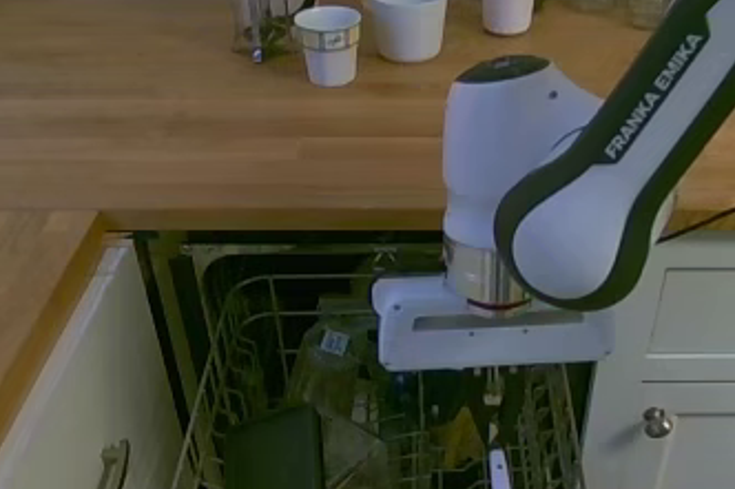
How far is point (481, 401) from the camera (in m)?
0.774
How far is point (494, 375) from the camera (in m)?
0.760
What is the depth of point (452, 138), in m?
0.640
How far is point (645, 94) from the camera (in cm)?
49.4
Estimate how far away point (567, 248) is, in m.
0.535
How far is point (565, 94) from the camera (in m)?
0.616
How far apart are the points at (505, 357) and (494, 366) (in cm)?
1.8
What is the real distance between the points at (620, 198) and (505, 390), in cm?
28.9
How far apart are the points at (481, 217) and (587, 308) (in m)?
0.126
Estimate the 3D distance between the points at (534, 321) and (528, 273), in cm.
17.8
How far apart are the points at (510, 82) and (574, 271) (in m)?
0.152
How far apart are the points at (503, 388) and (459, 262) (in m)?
0.143
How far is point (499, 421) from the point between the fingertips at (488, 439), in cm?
3.2
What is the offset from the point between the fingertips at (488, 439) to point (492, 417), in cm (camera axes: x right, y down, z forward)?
0.2, -2.4, -2.7
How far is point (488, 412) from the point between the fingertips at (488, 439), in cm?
4.1
